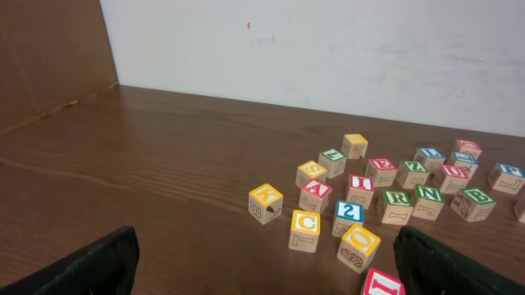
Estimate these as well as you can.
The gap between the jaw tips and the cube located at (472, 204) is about 343 mm.
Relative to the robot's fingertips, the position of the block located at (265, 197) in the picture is higher.
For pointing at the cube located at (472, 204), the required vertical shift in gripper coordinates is down.
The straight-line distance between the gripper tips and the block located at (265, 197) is 215 mm.
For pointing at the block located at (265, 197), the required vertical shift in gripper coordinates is down.
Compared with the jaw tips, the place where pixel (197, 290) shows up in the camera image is lower.
